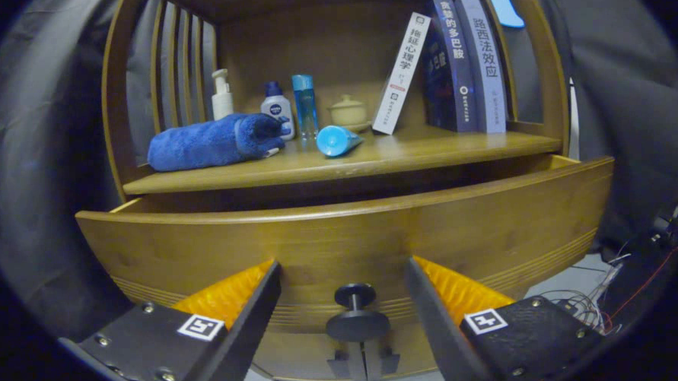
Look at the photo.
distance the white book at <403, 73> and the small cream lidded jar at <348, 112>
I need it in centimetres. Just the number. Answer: 13.0
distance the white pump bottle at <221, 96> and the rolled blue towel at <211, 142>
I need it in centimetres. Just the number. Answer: 22.9
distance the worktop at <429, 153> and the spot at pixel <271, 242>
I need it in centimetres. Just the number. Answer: 16.7
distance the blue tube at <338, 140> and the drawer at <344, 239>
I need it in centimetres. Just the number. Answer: 12.7
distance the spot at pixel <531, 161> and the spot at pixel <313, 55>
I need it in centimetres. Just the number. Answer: 49.1
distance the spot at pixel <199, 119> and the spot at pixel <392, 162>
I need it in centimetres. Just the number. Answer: 40.2
